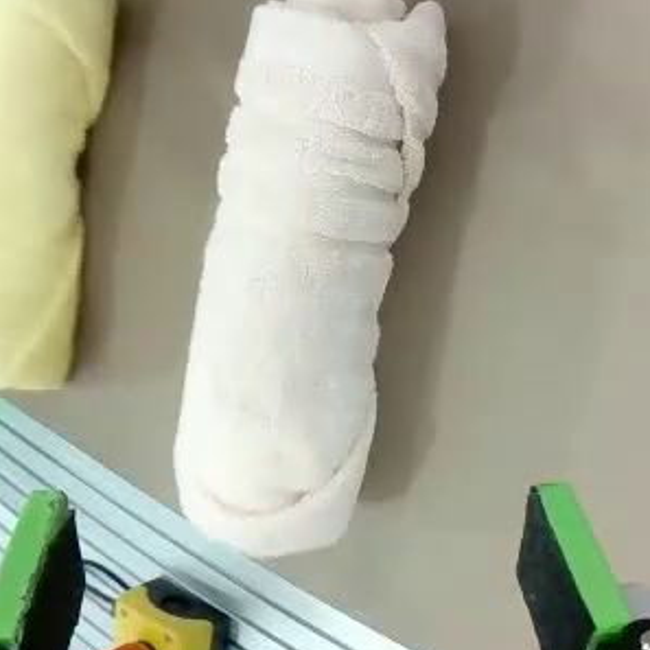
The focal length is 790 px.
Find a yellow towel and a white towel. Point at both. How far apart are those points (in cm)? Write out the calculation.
Yellow towel: at (33, 47), depth ≈ 34.8 cm
White towel: at (340, 75), depth ≈ 25.9 cm
Gap across the image ≈ 14.9 cm
Depth gap = 34.8 − 25.9 = 8.9 cm
Total distance = √(gap across the image² + depth gap²) = √(14.9² + 8.9²) = 17.4 cm
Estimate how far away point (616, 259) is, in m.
0.272
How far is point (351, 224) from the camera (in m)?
0.270
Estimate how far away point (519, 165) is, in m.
0.287
